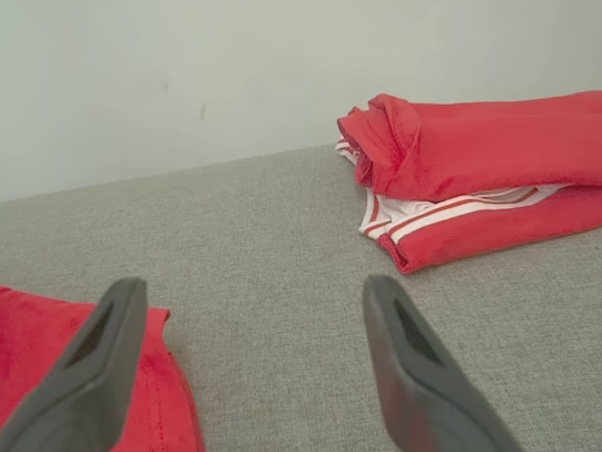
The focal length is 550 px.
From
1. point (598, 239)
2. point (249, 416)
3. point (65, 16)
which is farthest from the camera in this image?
point (65, 16)

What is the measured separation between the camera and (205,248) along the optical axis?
13.01 inches

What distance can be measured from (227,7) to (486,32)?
0.255 metres

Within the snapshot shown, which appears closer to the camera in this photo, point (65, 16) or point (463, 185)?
point (463, 185)

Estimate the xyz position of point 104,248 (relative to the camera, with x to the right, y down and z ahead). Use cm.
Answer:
(-12.9, 1.5, 35.0)

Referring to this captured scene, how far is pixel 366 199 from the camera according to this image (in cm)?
35.4

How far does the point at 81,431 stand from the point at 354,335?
0.186 meters

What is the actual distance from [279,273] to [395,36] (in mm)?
343

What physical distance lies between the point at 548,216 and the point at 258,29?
35.4 cm

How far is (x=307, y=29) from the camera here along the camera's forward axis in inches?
21.30

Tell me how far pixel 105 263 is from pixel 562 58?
484mm

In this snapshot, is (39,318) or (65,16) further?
(65,16)

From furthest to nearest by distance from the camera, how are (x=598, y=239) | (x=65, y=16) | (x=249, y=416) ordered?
(x=65, y=16) > (x=598, y=239) > (x=249, y=416)

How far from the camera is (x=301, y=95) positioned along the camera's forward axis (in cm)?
57.4

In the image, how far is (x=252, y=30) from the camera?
53.9 cm

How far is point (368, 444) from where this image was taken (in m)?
0.210

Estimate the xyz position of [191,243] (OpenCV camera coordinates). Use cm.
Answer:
(-6.9, 1.1, 33.7)

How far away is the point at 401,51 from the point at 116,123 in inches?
12.12

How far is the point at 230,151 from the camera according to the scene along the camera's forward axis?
605 millimetres

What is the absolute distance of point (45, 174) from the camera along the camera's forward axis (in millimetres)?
610

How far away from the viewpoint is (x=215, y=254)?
0.323m

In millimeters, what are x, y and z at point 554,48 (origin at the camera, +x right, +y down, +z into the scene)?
(250, -176, 554)
